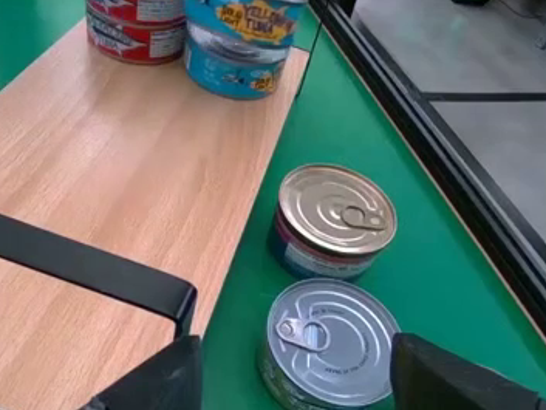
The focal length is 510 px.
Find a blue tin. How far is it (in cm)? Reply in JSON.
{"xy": [235, 70], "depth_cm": 38.7}
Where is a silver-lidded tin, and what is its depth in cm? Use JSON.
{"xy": [325, 358], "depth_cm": 29.5}
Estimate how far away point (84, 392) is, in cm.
23.6
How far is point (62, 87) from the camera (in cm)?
37.2
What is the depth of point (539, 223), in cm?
194.4
